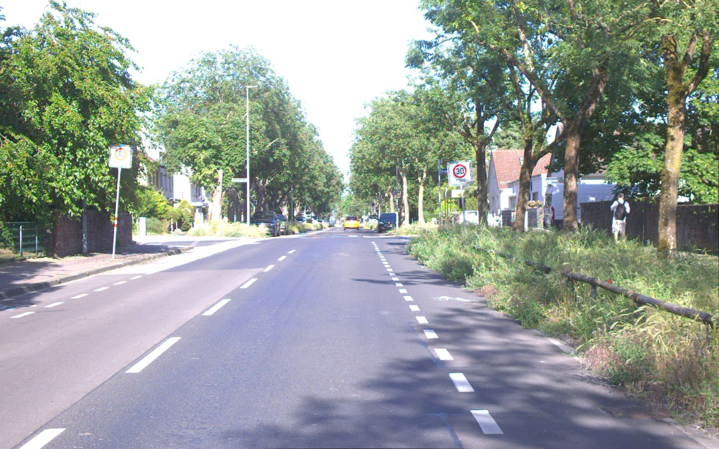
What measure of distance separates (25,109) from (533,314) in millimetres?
26584

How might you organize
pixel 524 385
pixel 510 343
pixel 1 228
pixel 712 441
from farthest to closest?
pixel 1 228
pixel 510 343
pixel 524 385
pixel 712 441

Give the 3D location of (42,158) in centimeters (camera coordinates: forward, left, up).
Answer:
(3710, 911, 176)

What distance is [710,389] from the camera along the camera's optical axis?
8.98m

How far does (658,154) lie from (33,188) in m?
19.3

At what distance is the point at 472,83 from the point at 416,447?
42257mm

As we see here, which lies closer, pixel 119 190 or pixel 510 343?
pixel 510 343

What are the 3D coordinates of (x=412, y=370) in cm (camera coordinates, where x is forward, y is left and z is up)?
(1152, -50, -134)

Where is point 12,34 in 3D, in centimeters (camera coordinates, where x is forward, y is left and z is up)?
(3271, 877, 471)

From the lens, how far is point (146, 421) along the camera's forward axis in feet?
28.9

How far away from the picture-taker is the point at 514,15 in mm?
31754

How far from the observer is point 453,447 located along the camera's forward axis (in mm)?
7854

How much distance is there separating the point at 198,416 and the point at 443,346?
5105 mm

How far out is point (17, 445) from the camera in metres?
7.71

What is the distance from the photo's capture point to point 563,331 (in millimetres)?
15073

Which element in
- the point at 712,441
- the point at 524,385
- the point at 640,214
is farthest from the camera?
the point at 640,214

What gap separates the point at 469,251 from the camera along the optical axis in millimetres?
29574

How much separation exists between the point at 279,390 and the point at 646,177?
1640 inches

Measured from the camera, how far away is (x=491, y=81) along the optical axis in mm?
41275

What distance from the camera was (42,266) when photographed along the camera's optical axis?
3129 centimetres

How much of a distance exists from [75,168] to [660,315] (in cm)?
2902

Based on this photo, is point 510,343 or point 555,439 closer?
point 555,439

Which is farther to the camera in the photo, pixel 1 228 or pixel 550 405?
pixel 1 228
